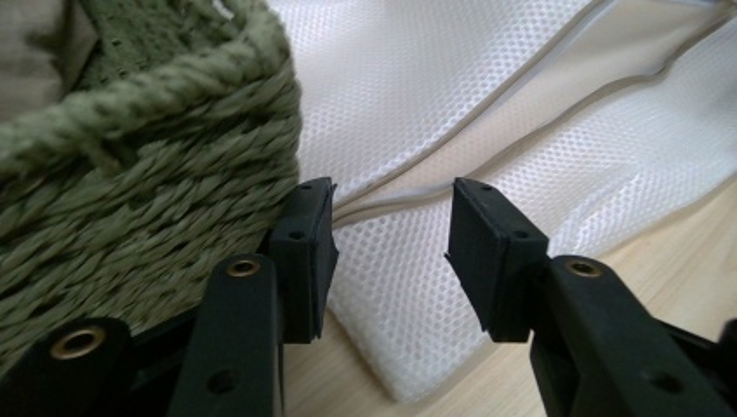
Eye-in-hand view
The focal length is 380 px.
Am I right that pixel <527, 226> is closer to the camera than pixel <692, 277>, or not? Answer yes or no.
=> Yes
Between pixel <376, 397> and pixel <171, 251>, how far is it? Answer in mm. No need to be exact.
=> 97 mm
Guess how far pixel <565, 301> is from the lens. Answer in mm. No need to be exact.
=> 66 mm
